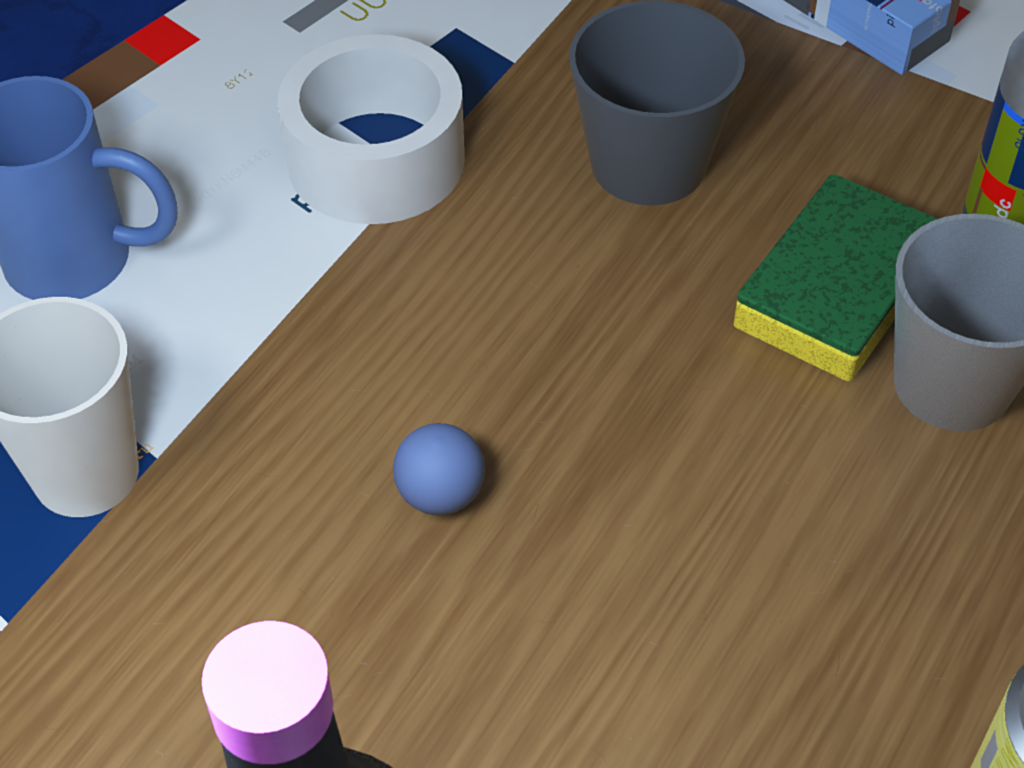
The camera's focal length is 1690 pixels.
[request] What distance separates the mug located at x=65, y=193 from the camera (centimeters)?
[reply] 82.7 cm.
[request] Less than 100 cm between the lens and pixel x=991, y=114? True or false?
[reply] True.
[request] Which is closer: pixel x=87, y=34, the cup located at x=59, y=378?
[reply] The cup located at x=59, y=378.
